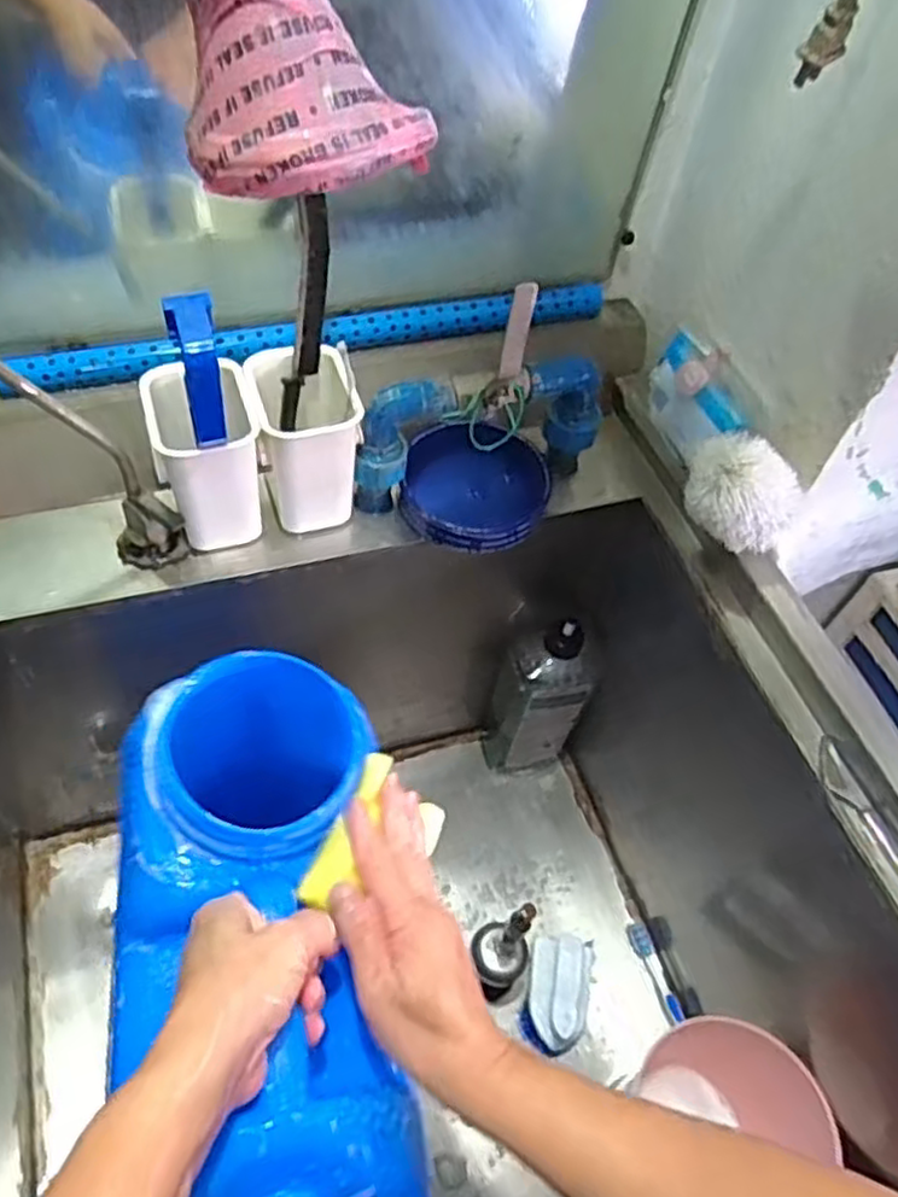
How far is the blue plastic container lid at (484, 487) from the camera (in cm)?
65.9
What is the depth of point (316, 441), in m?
0.580
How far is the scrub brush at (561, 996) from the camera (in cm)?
79.1
